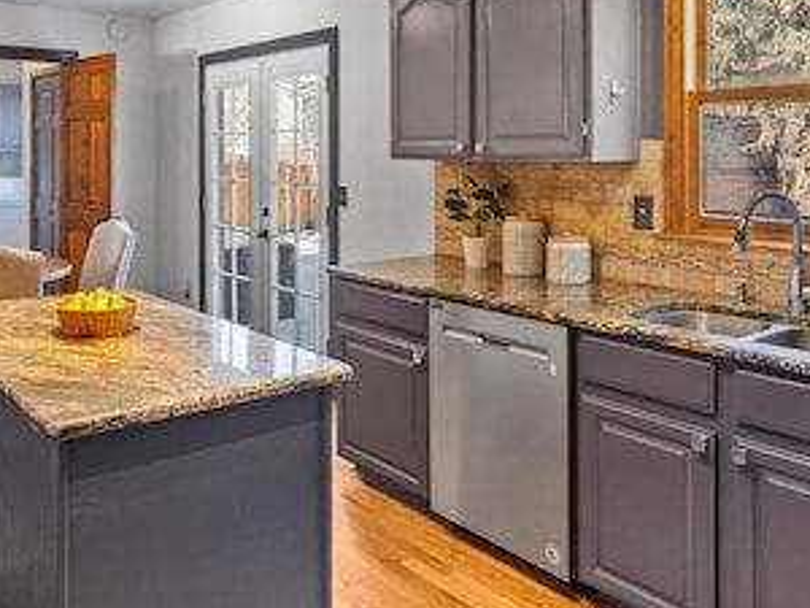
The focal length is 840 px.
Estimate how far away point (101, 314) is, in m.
2.143
